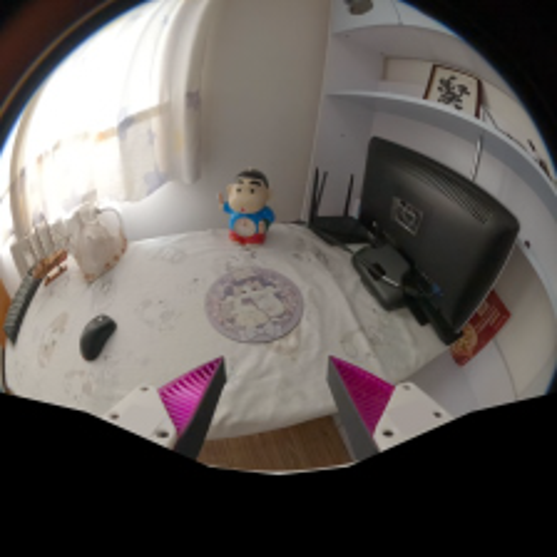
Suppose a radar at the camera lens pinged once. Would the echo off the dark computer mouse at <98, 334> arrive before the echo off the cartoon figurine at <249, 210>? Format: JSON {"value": "yes"}
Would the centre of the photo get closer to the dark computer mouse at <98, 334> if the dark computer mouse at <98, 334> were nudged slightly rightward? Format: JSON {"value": "yes"}
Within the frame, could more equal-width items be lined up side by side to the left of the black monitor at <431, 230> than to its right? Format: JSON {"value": "yes"}
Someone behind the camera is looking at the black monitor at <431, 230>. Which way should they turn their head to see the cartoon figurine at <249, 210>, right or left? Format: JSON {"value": "left"}
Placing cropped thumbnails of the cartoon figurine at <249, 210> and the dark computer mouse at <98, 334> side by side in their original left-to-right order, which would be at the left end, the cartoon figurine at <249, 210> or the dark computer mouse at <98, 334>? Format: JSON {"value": "the dark computer mouse"}
